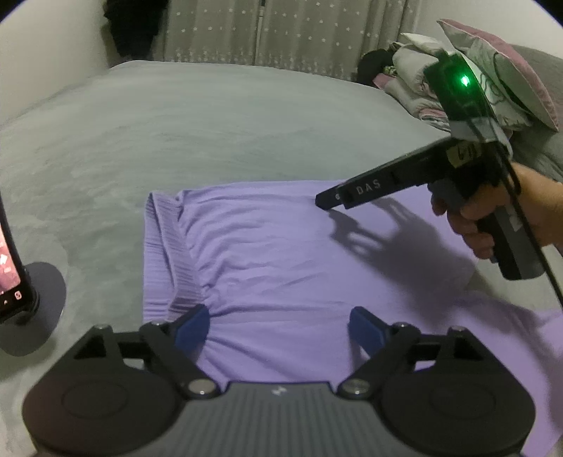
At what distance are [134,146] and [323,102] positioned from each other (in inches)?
20.04

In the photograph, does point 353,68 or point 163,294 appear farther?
point 353,68

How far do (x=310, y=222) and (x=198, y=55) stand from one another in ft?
7.593

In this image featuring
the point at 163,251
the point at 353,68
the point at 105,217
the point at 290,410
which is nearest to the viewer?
the point at 290,410

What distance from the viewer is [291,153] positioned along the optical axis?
0.337 meters

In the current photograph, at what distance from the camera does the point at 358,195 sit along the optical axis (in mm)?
212

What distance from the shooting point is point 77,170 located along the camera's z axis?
249 mm

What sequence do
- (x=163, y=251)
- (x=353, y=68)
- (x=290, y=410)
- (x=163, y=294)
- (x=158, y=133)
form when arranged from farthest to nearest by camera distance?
(x=353, y=68) > (x=158, y=133) > (x=163, y=251) > (x=163, y=294) > (x=290, y=410)

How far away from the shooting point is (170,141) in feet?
1.060

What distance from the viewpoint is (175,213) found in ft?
0.686

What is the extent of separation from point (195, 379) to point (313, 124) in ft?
1.567

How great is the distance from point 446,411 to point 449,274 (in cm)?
21.3

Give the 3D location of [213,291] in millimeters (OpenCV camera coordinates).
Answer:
(-42, 28, 164)

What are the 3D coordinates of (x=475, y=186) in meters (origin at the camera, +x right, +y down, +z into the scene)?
(0.136, -0.042, 0.142)

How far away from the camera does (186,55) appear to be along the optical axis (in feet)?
5.601

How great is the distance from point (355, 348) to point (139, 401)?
13.0 cm

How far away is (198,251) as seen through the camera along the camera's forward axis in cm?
18.6

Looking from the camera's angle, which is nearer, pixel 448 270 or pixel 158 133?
pixel 448 270

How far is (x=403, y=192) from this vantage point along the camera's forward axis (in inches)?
12.21

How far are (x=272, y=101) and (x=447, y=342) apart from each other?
0.594m

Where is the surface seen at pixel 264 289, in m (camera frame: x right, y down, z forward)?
(-0.010, 0.028, 0.172)

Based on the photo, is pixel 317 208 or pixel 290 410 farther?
pixel 317 208

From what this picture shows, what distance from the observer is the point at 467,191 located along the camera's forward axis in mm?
146
